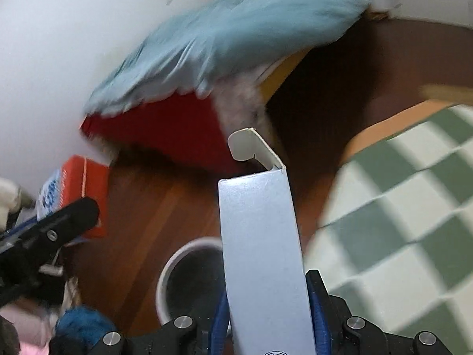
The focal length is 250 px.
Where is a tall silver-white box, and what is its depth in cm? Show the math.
Position in the image: (265, 273)
Edges: (224, 269), (302, 259)
Apparent size = √((302 − 224)² + (269 − 259)²) = 79 px
Physical size ≈ 3.6 cm
Distance = focal length × physical size / apparent size = 250 × 3.6 / 79 = 11.4 cm
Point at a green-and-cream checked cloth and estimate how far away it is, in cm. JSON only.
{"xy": [449, 253], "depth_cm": 21.8}
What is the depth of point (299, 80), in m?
1.300
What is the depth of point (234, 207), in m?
0.123
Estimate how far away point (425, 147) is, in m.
0.296
